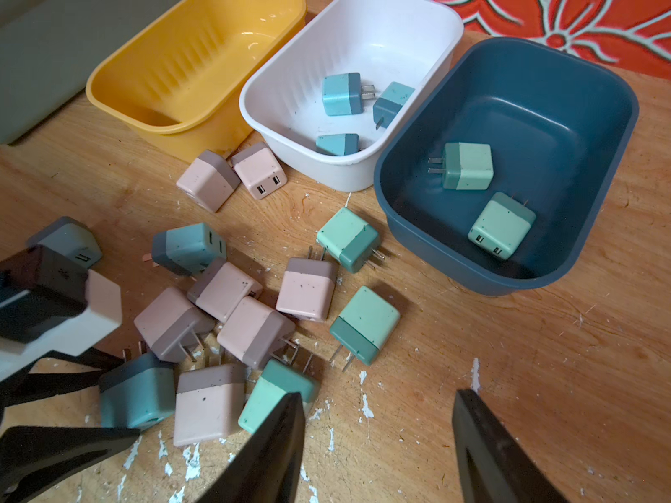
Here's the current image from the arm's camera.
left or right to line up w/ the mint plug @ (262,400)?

Left

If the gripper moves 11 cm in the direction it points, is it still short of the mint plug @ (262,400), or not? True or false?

False

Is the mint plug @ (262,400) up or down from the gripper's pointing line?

Down

